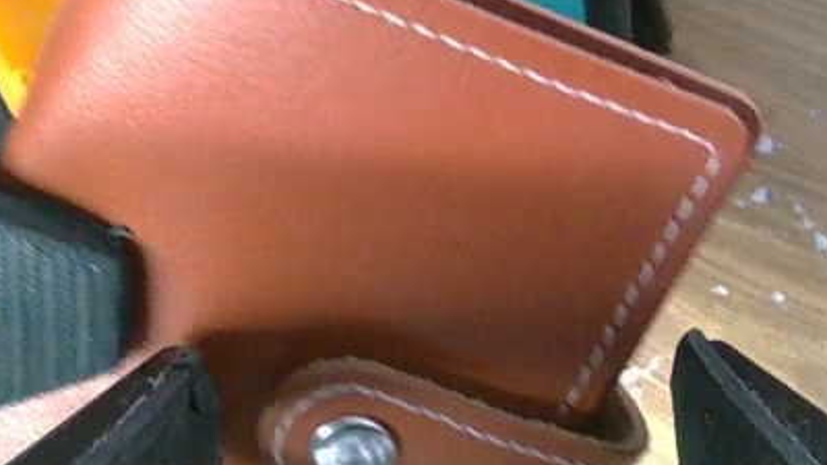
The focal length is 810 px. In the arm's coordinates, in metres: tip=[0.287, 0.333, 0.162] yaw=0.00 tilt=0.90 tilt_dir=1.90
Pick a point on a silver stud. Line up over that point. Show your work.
Silver stud: pixel (348, 453)
Going straight down, the gripper lands at: (447, 390)
Gap right in the picture ≈ -0.007 m
Gap up in the picture ≈ -0.007 m
Picture right, in the arm's axes = (cos(yaw), sin(yaw)) = (cos(0.00), sin(0.00)) = (1.000, 0.000)
Picture up, in the arm's axes = (-sin(yaw), cos(yaw)) = (0.000, 1.000)
Move = gap right × picture right + gap up × picture up = -0.007 × (1.000, 0.000) + (-0.007) × (0.000, 1.000) = (-0.007, -0.007) m
New position = tip + move = (0.287, 0.333) + (-0.007, -0.007) = (0.280, 0.326) m
Length of the move = √((-0.007)² + (-0.007)²) = 0.010 m
Lined up before the move (within 0.02 m)? 0.010 < 0.02, so yes
